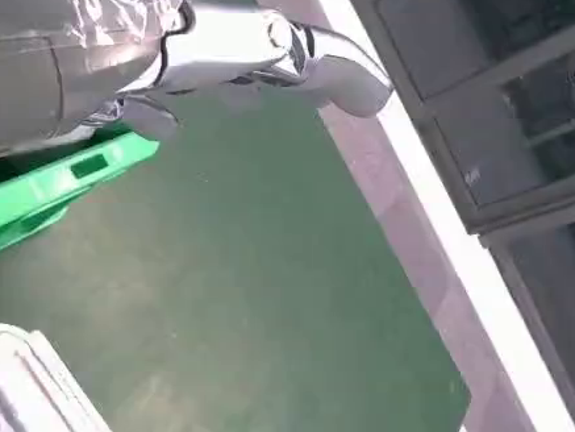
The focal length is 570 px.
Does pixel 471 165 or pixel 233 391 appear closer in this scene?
pixel 233 391

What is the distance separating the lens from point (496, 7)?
92.30 inches

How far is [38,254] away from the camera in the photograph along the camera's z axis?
0.363m

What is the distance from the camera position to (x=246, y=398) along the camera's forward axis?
0.455 meters

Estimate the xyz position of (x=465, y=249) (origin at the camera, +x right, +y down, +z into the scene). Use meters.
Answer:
(0.789, 0.154, 2.596)

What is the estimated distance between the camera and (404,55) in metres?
2.564

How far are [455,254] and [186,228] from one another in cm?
226.1

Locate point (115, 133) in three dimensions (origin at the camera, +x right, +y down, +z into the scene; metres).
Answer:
(-0.094, -0.045, 0.301)

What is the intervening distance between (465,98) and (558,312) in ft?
3.498

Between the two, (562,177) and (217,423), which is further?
(562,177)

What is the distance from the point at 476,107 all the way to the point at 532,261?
2.424 feet

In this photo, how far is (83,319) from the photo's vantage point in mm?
371

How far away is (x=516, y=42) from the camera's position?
7.727 feet

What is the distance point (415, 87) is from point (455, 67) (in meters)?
0.189

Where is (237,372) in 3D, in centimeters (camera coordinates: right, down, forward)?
(-4.2, 12.9, 45.7)

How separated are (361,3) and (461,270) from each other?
1.253m

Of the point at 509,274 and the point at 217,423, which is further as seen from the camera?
the point at 509,274

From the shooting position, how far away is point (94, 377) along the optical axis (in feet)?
1.188

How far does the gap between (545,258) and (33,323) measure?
260.2 cm

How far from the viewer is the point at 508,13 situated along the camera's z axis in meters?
2.332

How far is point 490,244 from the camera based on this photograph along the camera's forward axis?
2.674 m
